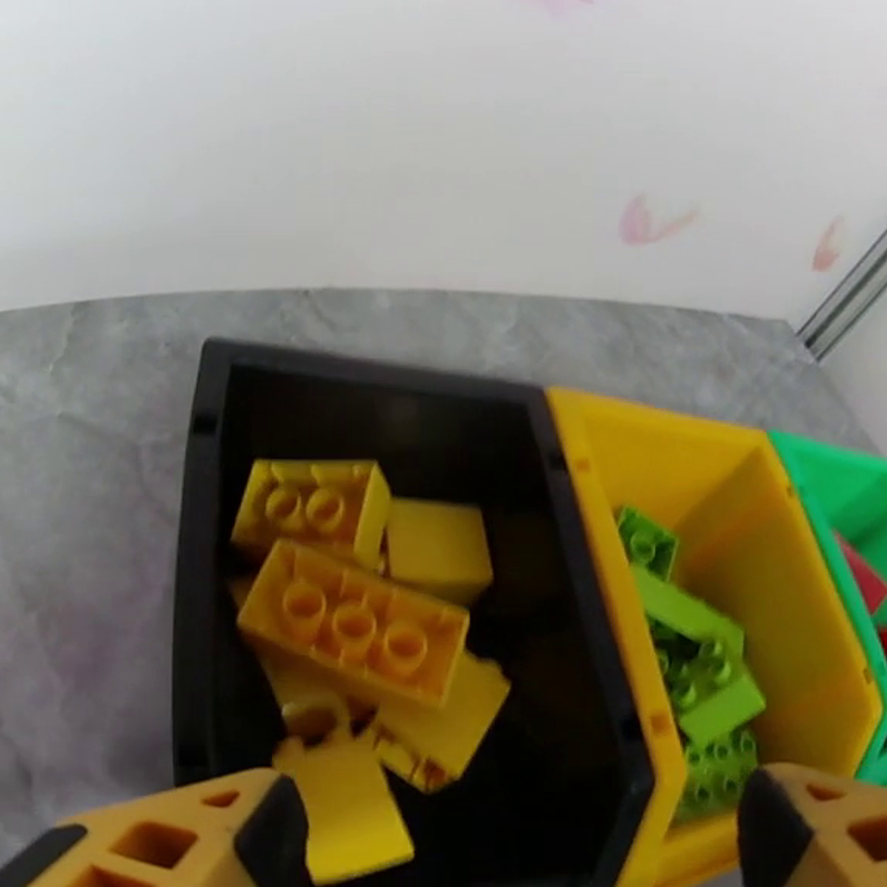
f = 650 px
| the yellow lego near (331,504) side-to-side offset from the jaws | Left by 6 centimeters. |
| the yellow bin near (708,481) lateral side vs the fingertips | Right. |
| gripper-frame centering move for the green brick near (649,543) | Right by 5 centimeters; down by 7 centimeters. |
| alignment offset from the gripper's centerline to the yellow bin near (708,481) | Right by 8 centimeters; down by 5 centimeters. |
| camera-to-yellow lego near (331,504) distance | 20 centimeters. |
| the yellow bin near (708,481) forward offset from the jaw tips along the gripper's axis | 20 centimeters. |
